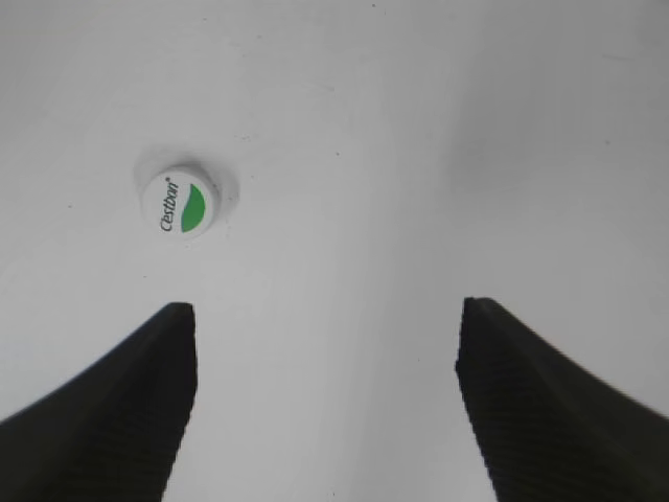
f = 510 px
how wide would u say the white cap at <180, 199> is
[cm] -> 3.2 centimeters
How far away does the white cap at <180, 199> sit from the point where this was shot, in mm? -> 215 millimeters
